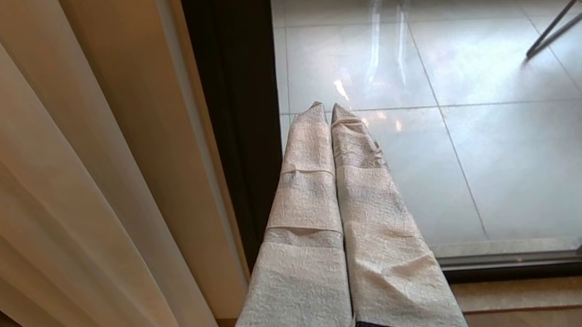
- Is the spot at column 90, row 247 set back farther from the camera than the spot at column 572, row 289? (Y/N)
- N.
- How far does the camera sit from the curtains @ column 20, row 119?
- About 37.7 centimetres.
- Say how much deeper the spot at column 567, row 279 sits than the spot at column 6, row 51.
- About 77.4 centimetres.
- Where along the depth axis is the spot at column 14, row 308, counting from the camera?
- About 56.6 centimetres.
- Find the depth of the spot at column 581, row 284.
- About 111.6 centimetres.
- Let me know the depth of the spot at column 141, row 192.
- About 53.3 centimetres.
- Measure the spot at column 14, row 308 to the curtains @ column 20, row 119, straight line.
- About 32.0 centimetres.
